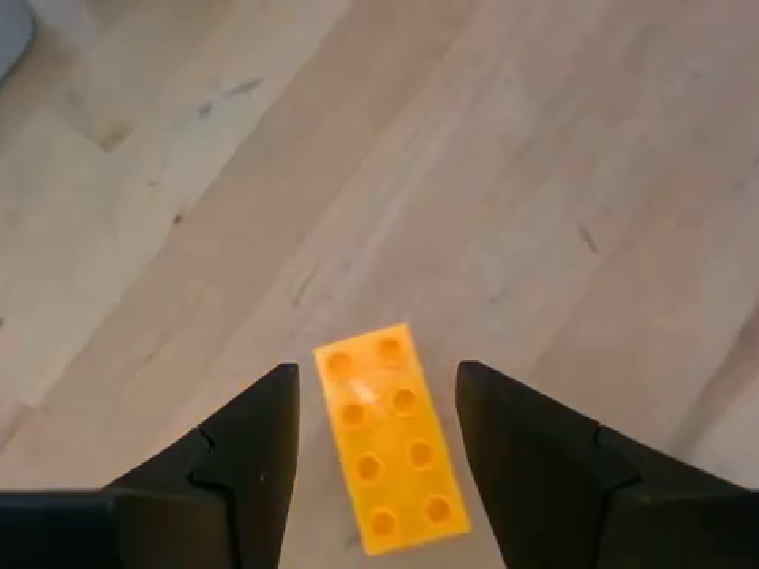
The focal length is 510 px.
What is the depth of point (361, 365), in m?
0.16
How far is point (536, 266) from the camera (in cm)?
18.1
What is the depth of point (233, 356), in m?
0.19
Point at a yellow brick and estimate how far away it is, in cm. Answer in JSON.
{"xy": [389, 438], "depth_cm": 15.3}
